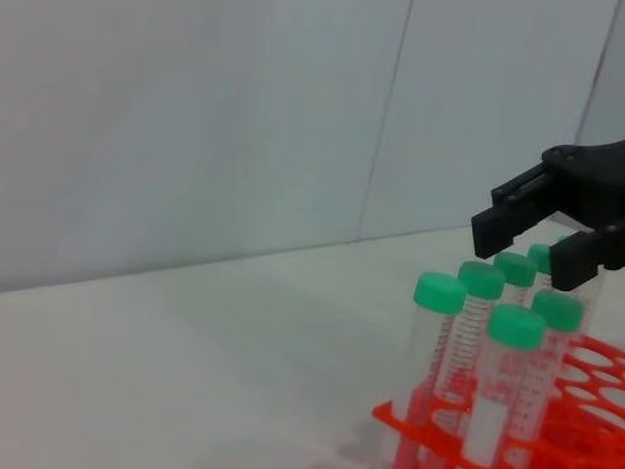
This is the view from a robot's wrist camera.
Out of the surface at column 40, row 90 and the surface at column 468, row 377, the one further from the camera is the surface at column 40, row 90.
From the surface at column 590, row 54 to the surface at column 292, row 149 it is 0.47 m.
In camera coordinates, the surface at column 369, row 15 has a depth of 0.68 m.
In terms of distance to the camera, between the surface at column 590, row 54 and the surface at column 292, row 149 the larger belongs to the surface at column 590, row 54.
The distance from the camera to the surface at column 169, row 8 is 0.54 m.
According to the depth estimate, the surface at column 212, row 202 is 0.63 m from the camera.
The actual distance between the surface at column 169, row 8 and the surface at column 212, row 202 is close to 0.16 m.
